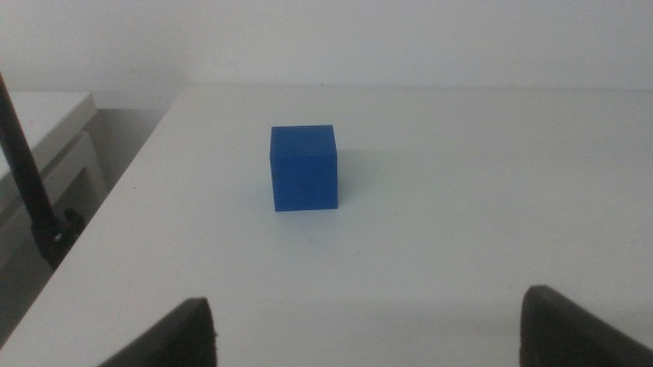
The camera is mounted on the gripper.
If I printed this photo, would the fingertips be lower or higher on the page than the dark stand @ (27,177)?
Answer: Lower
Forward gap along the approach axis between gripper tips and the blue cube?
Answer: 26.2 cm
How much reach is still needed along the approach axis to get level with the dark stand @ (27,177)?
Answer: 31.3 cm
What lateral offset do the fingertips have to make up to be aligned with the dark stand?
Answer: Left 28.4 cm
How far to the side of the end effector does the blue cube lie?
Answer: Left 4.2 cm
